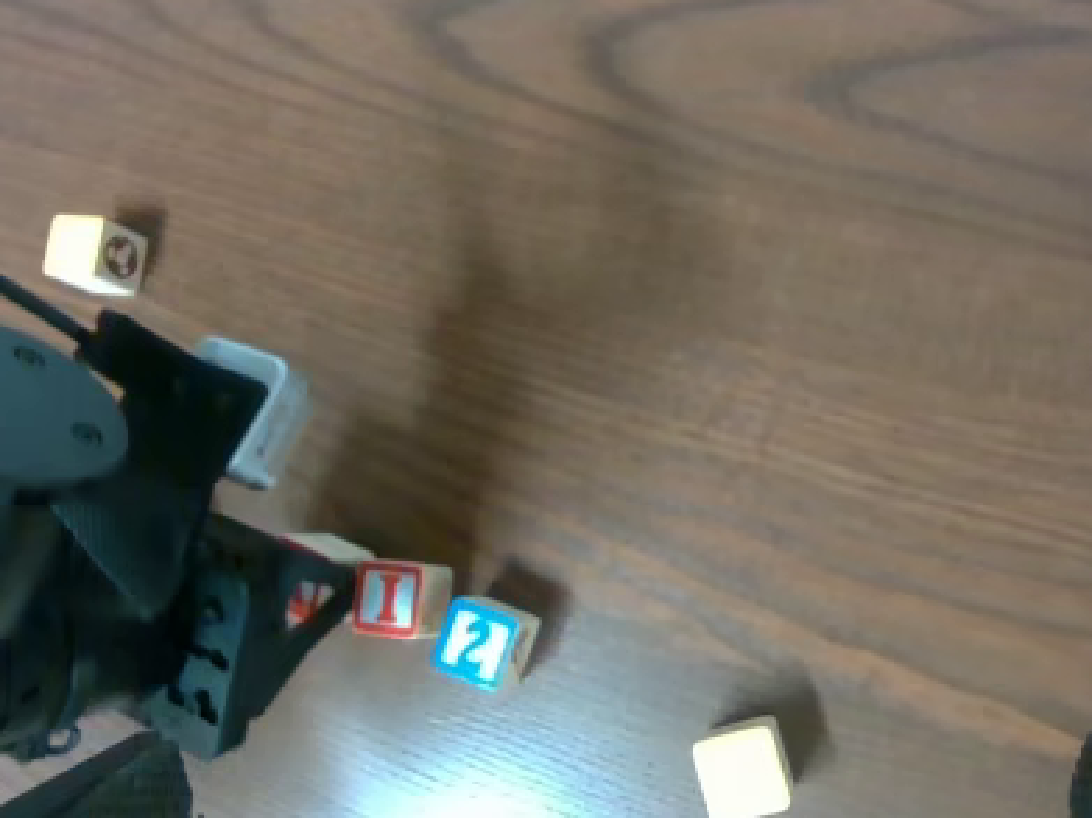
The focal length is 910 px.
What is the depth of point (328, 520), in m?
0.42
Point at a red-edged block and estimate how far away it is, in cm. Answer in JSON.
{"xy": [406, 587], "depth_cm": 37.1}
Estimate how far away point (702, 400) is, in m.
0.38
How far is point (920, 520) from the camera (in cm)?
35.6
